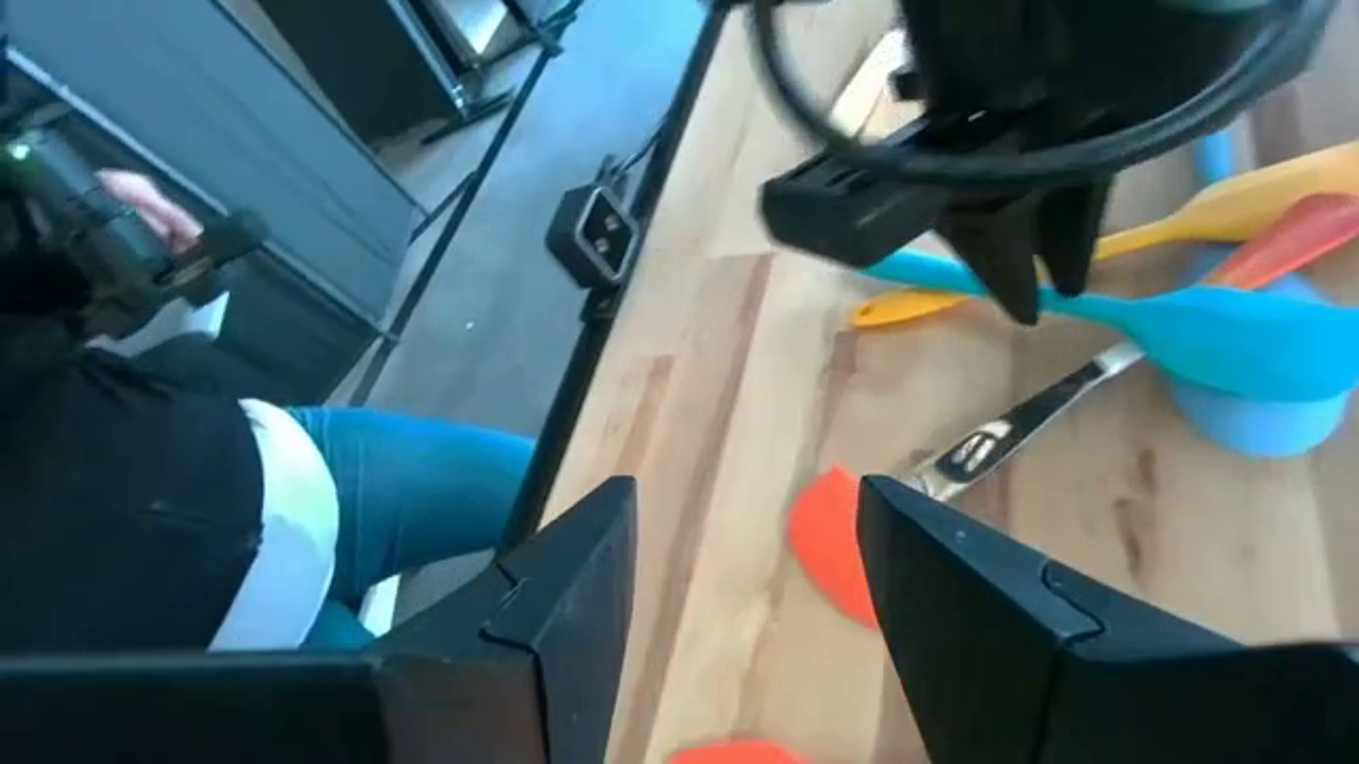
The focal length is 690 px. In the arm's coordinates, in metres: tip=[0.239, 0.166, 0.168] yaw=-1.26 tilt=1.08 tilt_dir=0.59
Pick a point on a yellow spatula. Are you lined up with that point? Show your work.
Yellow spatula: pixel (1239, 204)
Spot straight below the gripper: (958, 716)
Error right in the picture ≈ 0.149 m
Error up in the picture ≈ 0.169 m
Picture right, in the arm's axes = (cos(yaw), sin(yaw)) = (cos(-1.26), sin(-1.26)) = (0.306, -0.952)
Picture up, in the arm's axes = (-sin(yaw), cos(yaw)) = (0.952, 0.306)
Move = error right * picture right + error up * picture up = 0.149 * (0.306, -0.952) + 0.169 * (0.952, 0.306) = (0.206, -0.090) m
Goal = tip + move = (0.239, 0.166) + (0.206, -0.090) = (0.445, 0.076) m
Length of the move = sqrt(0.206^2 + (-0.090)^2) = 0.225 m
Lined up (within 0.02 m)? 0.225 >= 0.02, so no
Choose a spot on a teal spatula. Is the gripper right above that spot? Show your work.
Teal spatula: pixel (1262, 346)
Spot straight below the gripper: (958, 716)
Error right in the picture ≈ 0.126 m
Error up in the picture ≈ 0.097 m
Picture right, in the arm's axes = (cos(yaw), sin(yaw)) = (cos(-1.26), sin(-1.26)) = (0.306, -0.952)
Picture up, in the arm's axes = (-sin(yaw), cos(yaw)) = (0.952, 0.306)
Move = error right * picture right + error up * picture up = 0.126 * (0.306, -0.952) + 0.097 * (0.952, 0.306) = (0.131, -0.090) m
Goal = tip + move = (0.239, 0.166) + (0.131, -0.090) = (0.370, 0.076) m
Length of the move = sqrt(0.131^2 + (-0.090)^2) = 0.159 m
Lined up (within 0.02 m)? 0.159 >= 0.02, so no
